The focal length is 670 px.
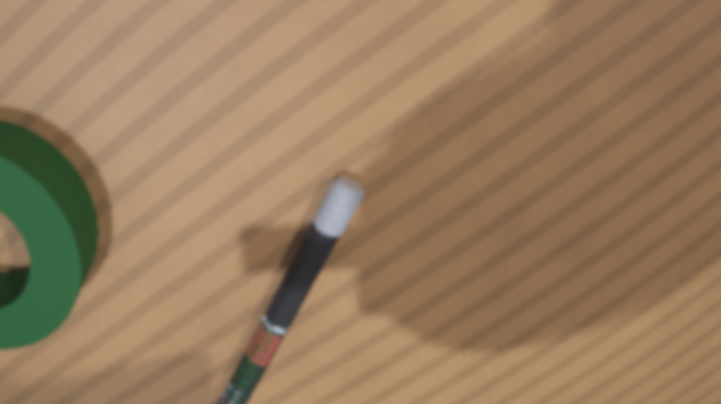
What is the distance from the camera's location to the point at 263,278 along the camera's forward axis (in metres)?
0.175

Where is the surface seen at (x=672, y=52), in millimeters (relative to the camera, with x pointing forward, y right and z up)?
(161, 83, 39)

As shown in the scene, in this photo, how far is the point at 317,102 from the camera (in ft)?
0.512

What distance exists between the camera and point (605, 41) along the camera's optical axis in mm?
158

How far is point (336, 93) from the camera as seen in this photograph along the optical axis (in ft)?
0.511

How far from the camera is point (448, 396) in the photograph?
0.201 m

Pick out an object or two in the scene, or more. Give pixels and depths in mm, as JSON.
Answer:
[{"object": "pencil", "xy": [270, 334], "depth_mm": 174}]

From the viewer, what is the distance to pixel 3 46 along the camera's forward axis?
140 mm

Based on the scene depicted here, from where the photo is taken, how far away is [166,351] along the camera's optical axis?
182 millimetres

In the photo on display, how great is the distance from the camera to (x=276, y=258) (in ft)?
0.567

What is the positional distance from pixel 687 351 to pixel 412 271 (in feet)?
0.353

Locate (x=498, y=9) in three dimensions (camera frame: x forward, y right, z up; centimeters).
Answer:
(15.2, 3.3, 4.5)
